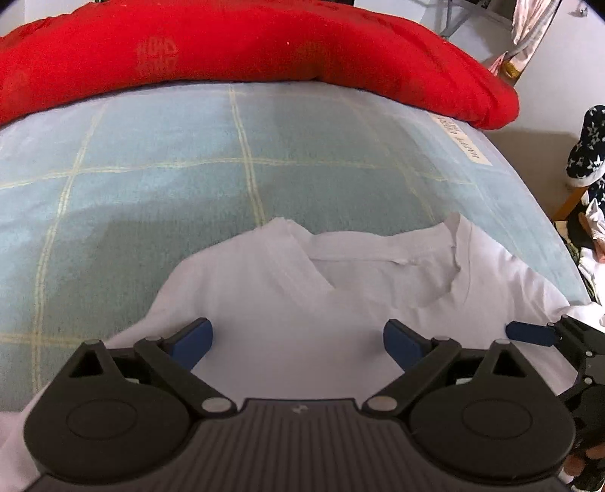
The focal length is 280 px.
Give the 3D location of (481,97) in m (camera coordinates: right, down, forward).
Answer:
(0.395, -0.344, 0.448)

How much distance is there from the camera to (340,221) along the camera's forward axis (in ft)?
0.683

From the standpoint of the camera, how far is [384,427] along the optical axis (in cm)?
5.2

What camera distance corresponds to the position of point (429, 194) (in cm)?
26.8

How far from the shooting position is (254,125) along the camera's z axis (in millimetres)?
258

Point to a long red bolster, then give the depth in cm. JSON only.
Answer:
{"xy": [265, 49], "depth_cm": 28.6}

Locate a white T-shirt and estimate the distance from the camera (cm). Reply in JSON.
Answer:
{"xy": [303, 299], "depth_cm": 15.4}

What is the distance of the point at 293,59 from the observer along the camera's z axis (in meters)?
0.309

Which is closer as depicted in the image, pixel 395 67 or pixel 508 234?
pixel 508 234

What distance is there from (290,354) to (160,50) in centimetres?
34.7

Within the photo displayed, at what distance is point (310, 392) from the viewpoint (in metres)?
0.127

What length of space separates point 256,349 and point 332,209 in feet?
0.407

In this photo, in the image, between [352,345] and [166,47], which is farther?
[166,47]

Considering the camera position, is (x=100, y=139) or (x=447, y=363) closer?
(x=447, y=363)

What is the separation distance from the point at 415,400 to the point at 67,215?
232 mm

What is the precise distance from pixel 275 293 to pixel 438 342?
0.291 feet

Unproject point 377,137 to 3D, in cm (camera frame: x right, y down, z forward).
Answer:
(9.2, -14.1, 30.8)

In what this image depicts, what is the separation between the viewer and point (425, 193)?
26.7 centimetres

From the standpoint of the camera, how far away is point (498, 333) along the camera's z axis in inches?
6.92

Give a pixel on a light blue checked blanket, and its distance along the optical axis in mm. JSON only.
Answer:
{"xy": [189, 182], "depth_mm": 196}
